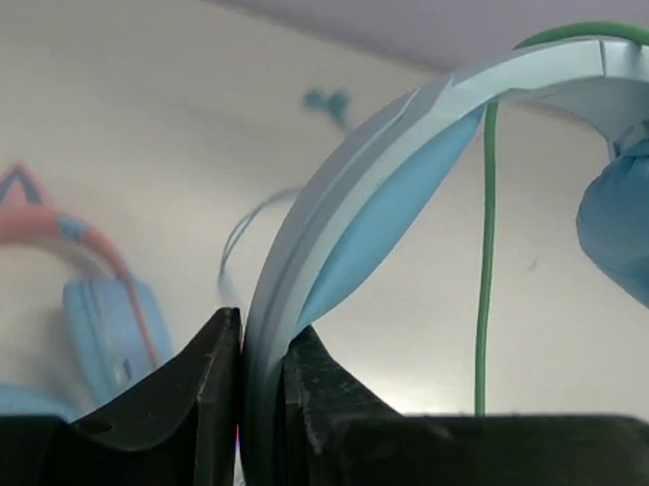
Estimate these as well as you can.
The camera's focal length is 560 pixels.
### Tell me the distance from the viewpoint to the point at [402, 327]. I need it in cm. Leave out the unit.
45.3

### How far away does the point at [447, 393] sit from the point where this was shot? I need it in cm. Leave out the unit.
44.1

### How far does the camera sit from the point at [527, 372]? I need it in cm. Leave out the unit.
47.2

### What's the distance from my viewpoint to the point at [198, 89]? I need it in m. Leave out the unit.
0.488

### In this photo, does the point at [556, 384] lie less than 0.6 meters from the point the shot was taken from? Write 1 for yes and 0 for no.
1

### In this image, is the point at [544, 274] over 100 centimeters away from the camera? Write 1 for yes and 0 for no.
0

